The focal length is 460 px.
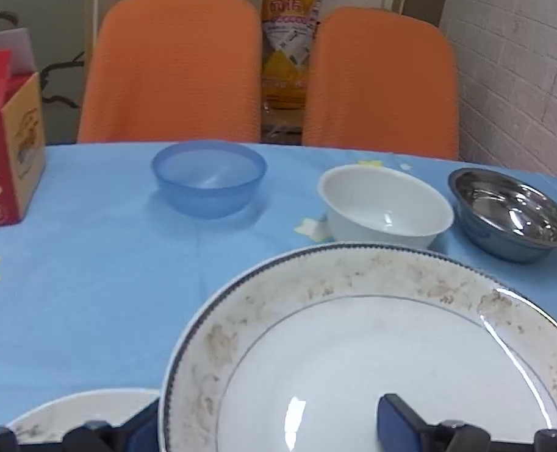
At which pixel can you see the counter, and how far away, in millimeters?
[55,290], 302 millimeters

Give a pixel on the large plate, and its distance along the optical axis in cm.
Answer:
[384,375], 17.0 cm

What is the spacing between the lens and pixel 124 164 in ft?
1.543

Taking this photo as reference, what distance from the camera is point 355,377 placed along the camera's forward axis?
0.552ft

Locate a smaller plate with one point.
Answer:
[73, 415]

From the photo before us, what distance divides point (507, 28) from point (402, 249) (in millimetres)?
1087

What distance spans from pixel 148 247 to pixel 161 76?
2.043 feet

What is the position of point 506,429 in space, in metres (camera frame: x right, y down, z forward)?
(0.090, 0.078, 0.150)

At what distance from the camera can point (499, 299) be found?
189 millimetres

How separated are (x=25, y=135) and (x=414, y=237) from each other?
357 millimetres

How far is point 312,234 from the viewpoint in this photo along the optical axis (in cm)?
39.8

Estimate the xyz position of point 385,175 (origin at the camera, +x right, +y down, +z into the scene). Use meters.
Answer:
(0.099, -0.049, 0.416)

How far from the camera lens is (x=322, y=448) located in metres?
0.144

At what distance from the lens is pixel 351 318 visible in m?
0.188

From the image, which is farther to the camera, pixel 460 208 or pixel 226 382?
pixel 460 208

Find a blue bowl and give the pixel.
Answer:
(208, 178)

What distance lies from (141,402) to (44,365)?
93mm

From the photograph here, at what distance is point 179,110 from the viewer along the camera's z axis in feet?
2.928

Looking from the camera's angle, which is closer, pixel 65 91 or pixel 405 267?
pixel 405 267

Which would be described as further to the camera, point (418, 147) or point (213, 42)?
point (418, 147)

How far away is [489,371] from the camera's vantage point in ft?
0.568

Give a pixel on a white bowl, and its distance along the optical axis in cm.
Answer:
(385, 204), 41.9 cm

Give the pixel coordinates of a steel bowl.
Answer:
(512, 223)
